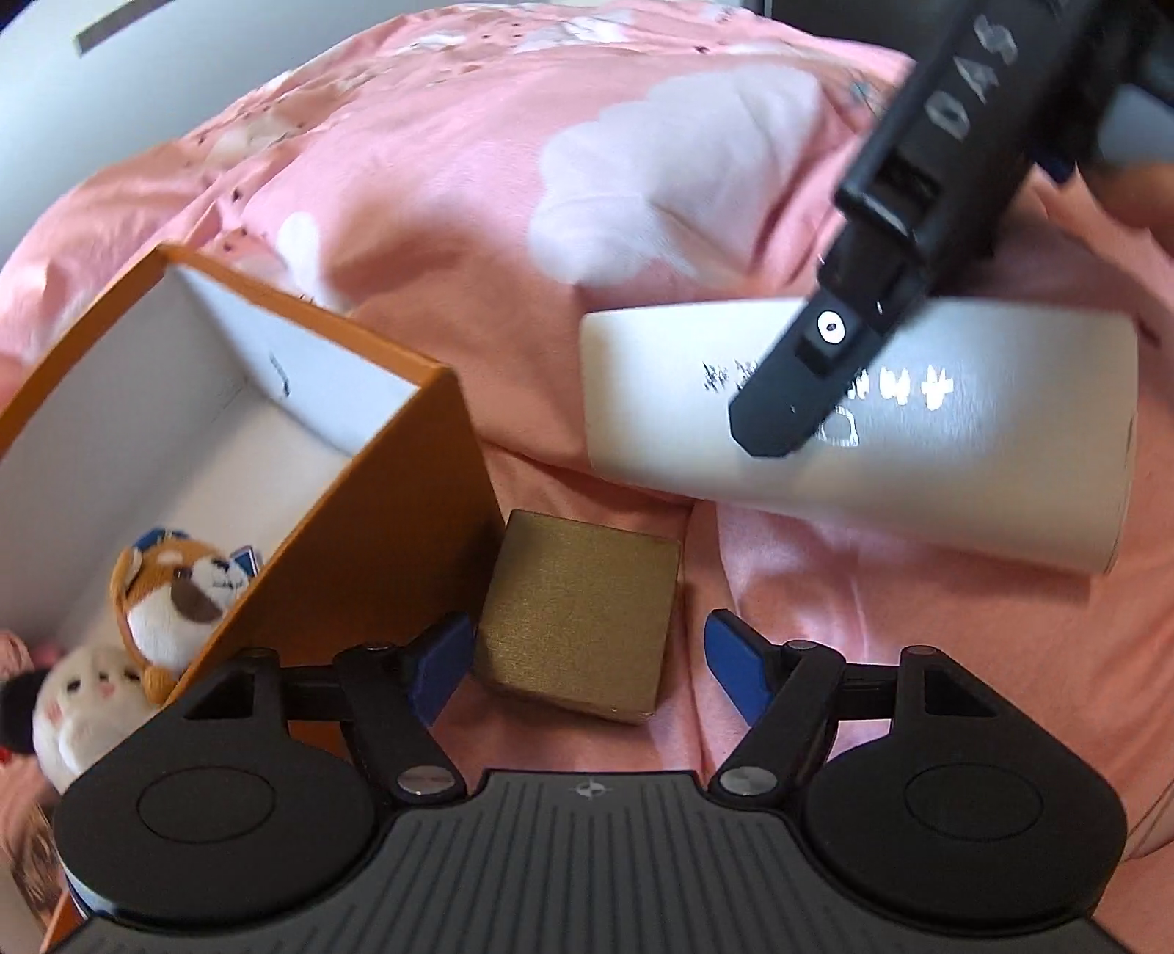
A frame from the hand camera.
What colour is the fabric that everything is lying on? Pink with white patches
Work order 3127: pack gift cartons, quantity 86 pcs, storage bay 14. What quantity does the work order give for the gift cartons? 86 pcs
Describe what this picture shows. A black gripper with blue-tipped fingers is poised around a small cube on soft patterned bedding, with an open box holding plush toys on the left and a white case-like object on the right.
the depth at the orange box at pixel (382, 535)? approx. 13.4 cm
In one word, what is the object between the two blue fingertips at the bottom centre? Cube
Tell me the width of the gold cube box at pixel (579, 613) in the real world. approx. 5.6 cm
